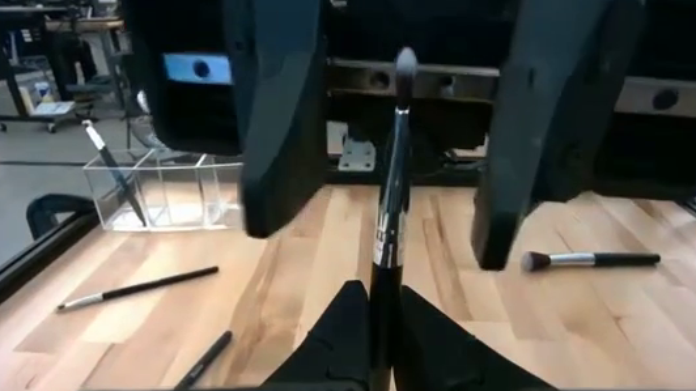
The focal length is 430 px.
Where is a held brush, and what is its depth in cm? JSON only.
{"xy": [387, 213], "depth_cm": 9.2}
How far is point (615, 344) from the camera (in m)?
0.326
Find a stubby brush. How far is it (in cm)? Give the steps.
Position in the image: (591, 262)
Opposite edges: (522, 261), (658, 261)
Apparent span = 658 - 522 = 136 px
Physical span ≈ 13.9 cm
Depth = focal length × physical span / apparent span = 430 × 13.9 / 136 = 43.9 cm
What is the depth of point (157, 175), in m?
0.472
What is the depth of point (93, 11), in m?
3.708
